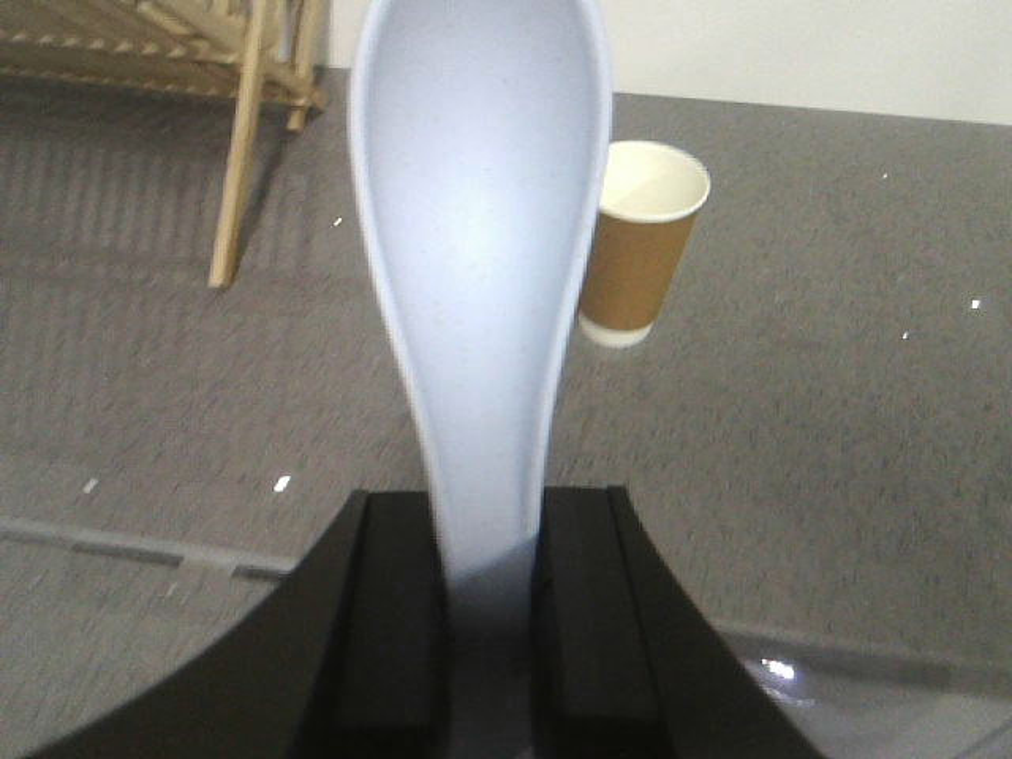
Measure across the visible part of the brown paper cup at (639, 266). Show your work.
Physical size ≈ 14.5 cm
Edges: (625, 346), (663, 145)
Size in pixels = √((663 − 625)² + (346 − 145)²) = 205 px
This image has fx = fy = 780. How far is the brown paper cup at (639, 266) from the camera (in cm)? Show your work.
Distance = focal length × physical size ÷ size in pixels = 780 × 14.5 ÷ 205 = 55.2 cm
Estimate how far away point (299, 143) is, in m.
0.772
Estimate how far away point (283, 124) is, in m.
0.792
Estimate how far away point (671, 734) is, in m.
0.067
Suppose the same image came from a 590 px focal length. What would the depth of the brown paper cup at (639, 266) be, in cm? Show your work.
Distance = focal length × physical size ÷ size in pixels = 590 × 14.5 ÷ 205 = 41.7 cm
